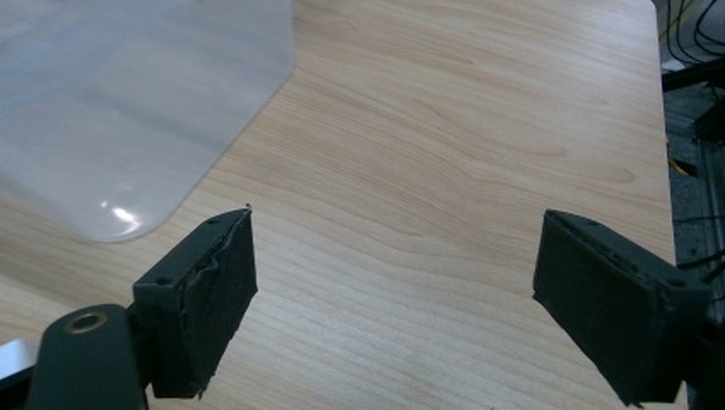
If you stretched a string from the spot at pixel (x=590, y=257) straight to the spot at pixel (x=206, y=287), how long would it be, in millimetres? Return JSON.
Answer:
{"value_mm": 77}
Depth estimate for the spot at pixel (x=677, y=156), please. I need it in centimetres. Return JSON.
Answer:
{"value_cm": 122.1}
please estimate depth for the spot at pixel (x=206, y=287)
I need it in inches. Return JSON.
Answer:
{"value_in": 2.8}
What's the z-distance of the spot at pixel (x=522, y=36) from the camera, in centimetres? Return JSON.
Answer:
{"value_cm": 29.7}
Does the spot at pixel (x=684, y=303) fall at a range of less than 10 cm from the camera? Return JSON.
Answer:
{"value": true}
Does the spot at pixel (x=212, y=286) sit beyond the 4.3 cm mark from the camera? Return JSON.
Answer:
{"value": true}
